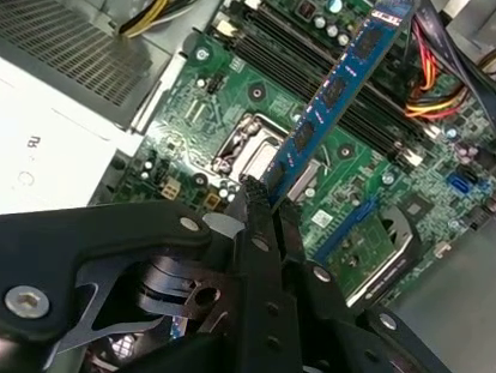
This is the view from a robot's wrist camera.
- Centring the blue strip at pixel (386, 20) horizontally in the frame: does it need to travel right or left?
- Left.
- Ignoring left and right, is the blue strip at pixel (386, 20) up or down from the green motherboard at pixel (425, 182) in the picture?
- Up.
- Okay, so there's the green motherboard at pixel (425, 182). Is the blue strip at pixel (386, 20) closer to the camera than that, or farther?
- Closer.
